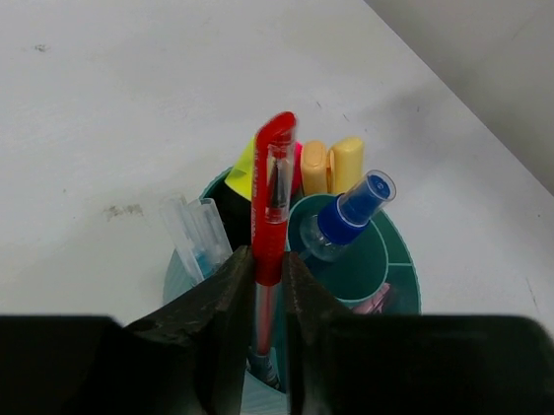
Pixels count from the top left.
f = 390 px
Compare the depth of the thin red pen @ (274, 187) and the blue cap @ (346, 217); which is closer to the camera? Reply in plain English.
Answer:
From the camera's viewpoint, the closer of the thin red pen @ (274, 187) and the blue cap @ (346, 217) is the thin red pen.
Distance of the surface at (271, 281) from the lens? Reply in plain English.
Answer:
In this image, the depth of the surface at (271, 281) is roughly 146 millimetres.
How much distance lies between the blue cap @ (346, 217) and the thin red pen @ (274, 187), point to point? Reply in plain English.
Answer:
Between the blue cap @ (346, 217) and the thin red pen @ (274, 187), the distance is 75 millimetres.
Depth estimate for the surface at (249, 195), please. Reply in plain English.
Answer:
From the look of it, the surface at (249, 195) is 220 millimetres from the camera.
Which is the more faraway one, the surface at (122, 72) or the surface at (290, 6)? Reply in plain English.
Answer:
Between the surface at (122, 72) and the surface at (290, 6), the greater distance from the camera belongs to the surface at (290, 6).
